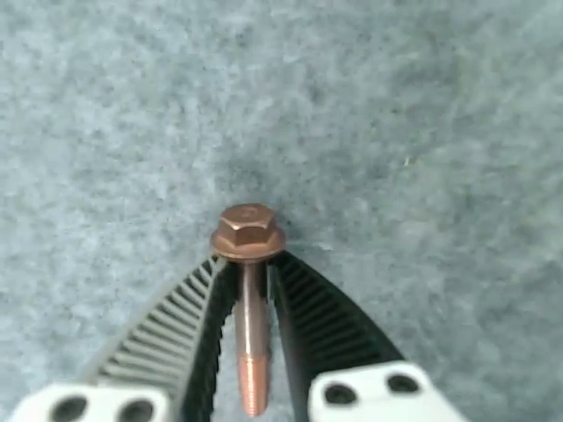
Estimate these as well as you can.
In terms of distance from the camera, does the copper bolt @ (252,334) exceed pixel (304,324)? yes
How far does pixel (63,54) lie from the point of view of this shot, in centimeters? 11 cm
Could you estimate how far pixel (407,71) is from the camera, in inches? 4 in
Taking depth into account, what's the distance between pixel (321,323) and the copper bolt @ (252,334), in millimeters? 35 mm
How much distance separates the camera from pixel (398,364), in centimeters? 8 cm
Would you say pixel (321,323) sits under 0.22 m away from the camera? yes
